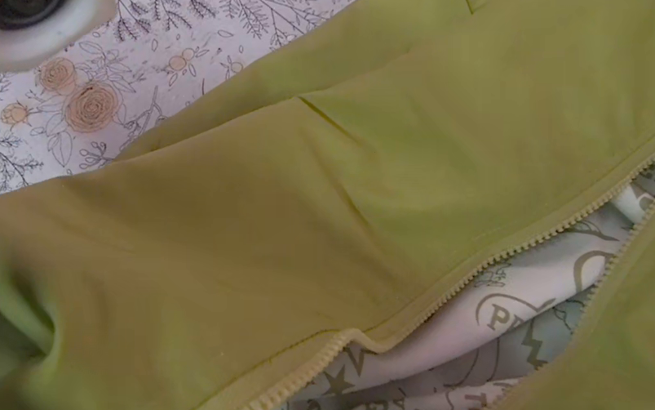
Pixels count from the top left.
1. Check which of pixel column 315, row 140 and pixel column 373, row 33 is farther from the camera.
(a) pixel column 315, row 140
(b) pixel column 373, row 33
b
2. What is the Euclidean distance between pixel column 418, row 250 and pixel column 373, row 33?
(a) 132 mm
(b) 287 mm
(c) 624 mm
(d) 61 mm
a
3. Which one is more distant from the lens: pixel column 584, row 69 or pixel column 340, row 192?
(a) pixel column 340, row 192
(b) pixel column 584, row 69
b
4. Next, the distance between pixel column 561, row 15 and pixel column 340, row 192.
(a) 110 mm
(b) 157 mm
b
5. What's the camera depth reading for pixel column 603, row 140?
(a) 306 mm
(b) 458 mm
a
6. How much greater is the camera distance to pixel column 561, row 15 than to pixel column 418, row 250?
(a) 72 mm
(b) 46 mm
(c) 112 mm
b
